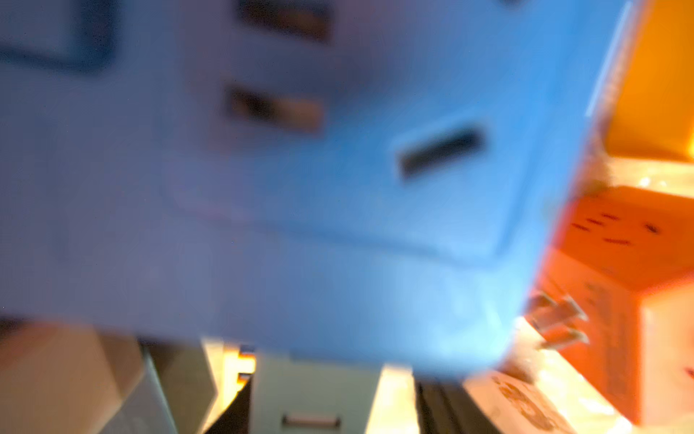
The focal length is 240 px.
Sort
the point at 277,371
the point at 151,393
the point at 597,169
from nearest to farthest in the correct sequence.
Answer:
1. the point at 277,371
2. the point at 151,393
3. the point at 597,169

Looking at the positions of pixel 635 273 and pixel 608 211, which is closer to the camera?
pixel 635 273

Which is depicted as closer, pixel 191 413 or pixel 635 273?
pixel 635 273

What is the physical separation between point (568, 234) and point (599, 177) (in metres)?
0.050

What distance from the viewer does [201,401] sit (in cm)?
12.5

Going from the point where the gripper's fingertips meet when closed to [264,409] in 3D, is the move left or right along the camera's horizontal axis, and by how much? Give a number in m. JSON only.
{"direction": "left", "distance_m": 0.020}

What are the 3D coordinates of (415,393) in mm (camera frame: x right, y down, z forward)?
(18, 49, 69)

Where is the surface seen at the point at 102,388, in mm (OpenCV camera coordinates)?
(-78, 53, 76)

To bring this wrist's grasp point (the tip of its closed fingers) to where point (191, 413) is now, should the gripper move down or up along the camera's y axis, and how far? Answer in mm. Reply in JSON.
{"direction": "down", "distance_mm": 41}

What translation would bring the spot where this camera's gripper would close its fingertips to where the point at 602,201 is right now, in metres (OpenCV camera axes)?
(0.121, -0.054, 0.021)

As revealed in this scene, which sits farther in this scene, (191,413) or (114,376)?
(191,413)

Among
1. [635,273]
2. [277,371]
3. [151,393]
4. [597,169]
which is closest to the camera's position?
[277,371]

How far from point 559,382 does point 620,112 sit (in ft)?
0.530

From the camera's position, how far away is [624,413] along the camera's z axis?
3.61 inches

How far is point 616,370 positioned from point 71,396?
0.176 meters

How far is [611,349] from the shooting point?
0.285 feet

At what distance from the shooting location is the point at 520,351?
15.3cm

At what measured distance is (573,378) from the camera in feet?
0.539

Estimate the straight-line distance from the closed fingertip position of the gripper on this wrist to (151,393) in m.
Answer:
0.083

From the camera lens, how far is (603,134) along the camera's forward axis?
11.8 cm

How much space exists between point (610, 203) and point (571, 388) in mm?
134

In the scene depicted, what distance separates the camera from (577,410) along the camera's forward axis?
0.174 metres

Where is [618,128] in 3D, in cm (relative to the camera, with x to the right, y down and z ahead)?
(12.5, -3.5, 11.3)

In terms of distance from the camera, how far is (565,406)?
0.171 m

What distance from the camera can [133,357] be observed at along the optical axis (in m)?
0.089

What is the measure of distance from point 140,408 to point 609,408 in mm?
291

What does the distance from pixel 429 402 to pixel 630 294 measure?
7.0 centimetres
